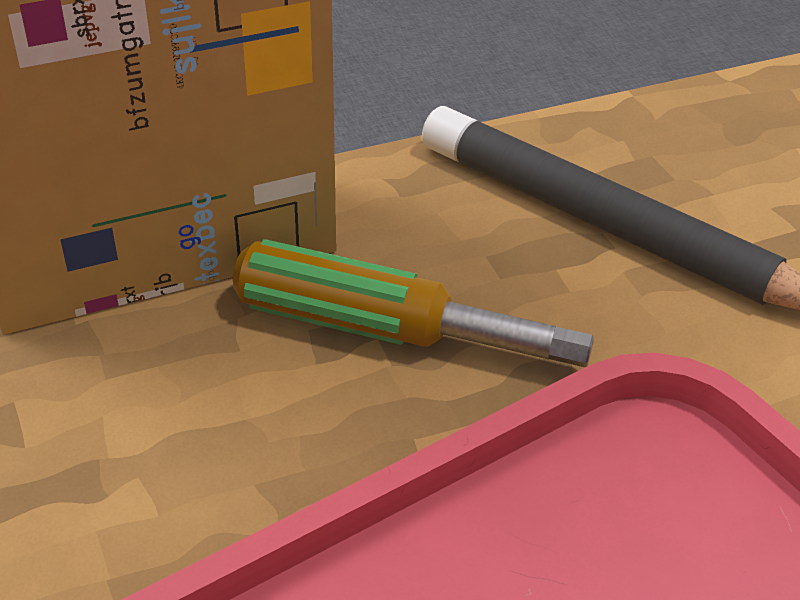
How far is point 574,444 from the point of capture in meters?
0.290

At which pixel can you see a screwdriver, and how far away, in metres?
(386, 303), 0.307 metres

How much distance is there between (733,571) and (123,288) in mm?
172

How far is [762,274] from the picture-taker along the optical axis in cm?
32.4

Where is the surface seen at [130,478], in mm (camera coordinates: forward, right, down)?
(283, -64, 43)

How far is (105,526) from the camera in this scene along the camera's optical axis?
0.895 ft

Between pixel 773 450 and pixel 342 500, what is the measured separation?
10.4 cm

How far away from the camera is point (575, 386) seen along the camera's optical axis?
291mm

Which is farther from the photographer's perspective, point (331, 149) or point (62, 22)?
point (331, 149)

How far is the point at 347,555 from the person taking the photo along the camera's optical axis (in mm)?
265

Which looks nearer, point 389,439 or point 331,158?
point 389,439

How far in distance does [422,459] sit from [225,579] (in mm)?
53

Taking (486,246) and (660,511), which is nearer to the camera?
(660,511)

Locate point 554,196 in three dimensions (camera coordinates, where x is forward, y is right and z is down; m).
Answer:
(0.354, 0.046, -0.031)

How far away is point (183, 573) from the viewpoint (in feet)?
0.818

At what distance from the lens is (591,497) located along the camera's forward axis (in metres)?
0.278

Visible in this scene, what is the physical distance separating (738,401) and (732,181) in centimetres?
10.8

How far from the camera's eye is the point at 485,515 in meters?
0.274
